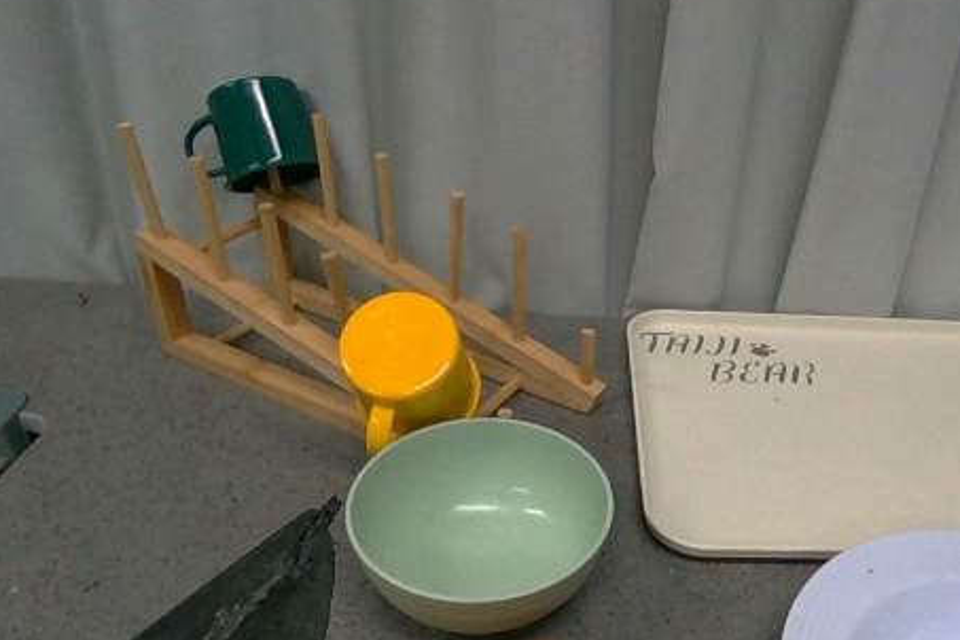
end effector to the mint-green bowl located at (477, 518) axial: 12.1 in
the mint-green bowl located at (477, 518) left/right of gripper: left
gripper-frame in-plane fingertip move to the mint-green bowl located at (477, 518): left: 3.2 in; down: 9.6 in
